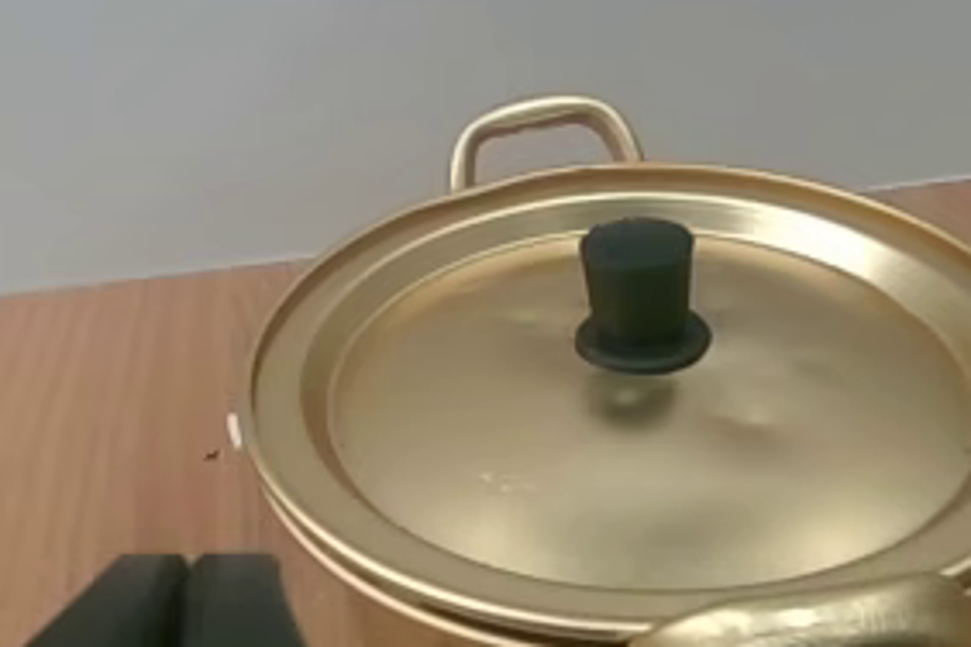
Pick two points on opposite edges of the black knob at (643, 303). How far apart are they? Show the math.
Real size ≈ 3.2 cm
Endpoints: (643, 218), (643, 373)
Size in the image = 373 - 218 = 155 px
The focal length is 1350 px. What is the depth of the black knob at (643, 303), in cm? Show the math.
Distance = focal length × real size / size in the image = 1350 × 3.2 / 155 = 27.9 cm
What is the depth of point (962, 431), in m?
0.256
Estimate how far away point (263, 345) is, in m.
0.306
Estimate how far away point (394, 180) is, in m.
0.486
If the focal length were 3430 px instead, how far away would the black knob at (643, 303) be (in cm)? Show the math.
Distance = focal length × real size / size in the image = 3430 × 3.2 / 155 = 70.8 cm
